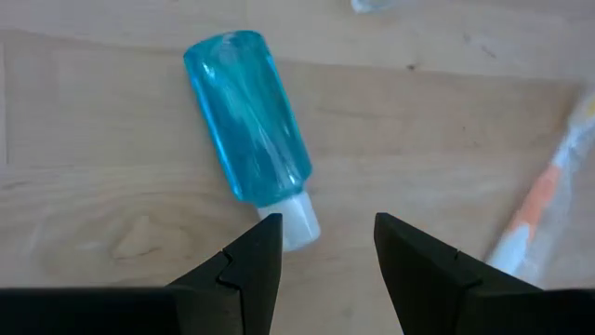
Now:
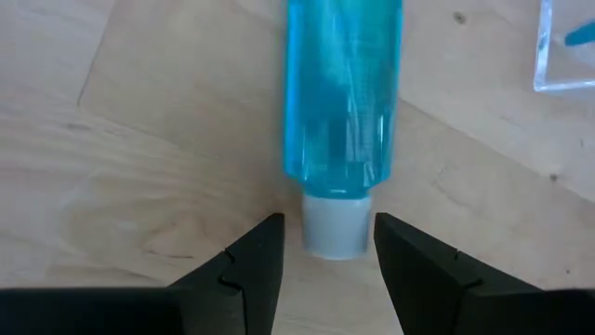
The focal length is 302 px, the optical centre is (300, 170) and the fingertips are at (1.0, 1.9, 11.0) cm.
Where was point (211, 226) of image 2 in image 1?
[165, 218]
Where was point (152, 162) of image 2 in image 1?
[94, 186]
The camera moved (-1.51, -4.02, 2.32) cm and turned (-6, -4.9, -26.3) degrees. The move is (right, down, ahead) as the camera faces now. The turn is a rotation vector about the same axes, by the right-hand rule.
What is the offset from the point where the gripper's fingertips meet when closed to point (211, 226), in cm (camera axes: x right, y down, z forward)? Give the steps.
Match in image 1: (165, 218)
Lens distortion: small
Without the rotation = (165, 218) rotated by (6, 4.9, 26.3) degrees = (194, 129)
Parallax in y = 129 − 226 = -97 px
Pixels from centre = 129 − 170 = -41 px
Depth = (focal length × move down − pixels from centre × move ahead) ÷ parallax = (302 × (-4.02) − (-41) × 2.32) ÷ (-97) = (-1214.04 − (-95.12)) ÷ (-97) = -1118.92 ÷ (-97) = 11.5 cm
Right of the camera = (x − centre x) × depth ÷ focal length = (211 − 300) × 11.5 ÷ 302 = -3.4 cm
Down from the camera = (y − centre y) × depth ÷ focal length = (226 − 170) × 11.5 ÷ 302 = 2.1 cm
Offset = (right, down, depth) − fingertips = (-3.4, 2.1, 11.5) − (1.0, 1.9, 11.0) = (-4.4, 0.2, 0.5) cm
Would the fingertips close on that exact spot? maybe
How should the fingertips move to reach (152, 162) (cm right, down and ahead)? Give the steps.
Match in image 1: (94, 186)
Lens distortion: small
Without the rotation = (94, 186) rotated by (6, 4.9, 26.3) degrees = (147, 71)
Parallax in y = 71 − 162 = -91 px
Pixels from centre = 71 − 170 = -99 px
Depth = (focal length × move down − pixels from centre × move ahead) ÷ parallax = (302 × (-4.02) − (-99) × 2.32) ÷ (-91) = (-1214.04 − (-229.68)) ÷ (-91) = -984.36 ÷ (-91) = 10.8 cm
Right of the camera = (x − centre x) × depth ÷ focal length = (152 − 300) × 10.8 ÷ 302 = -5.3 cm
Down from the camera = (y − centre y) × depth ÷ focal length = (162 − 170) × 10.8 ÷ 302 = -0.3 cm
Offset = (right, down, depth) − fingertips = (-5.3, -0.3, 10.8) − (1.0, 1.9, 11.0) = (-6.3, -2.2, -0.2) cm
Would the fingertips close on that exact spot? no
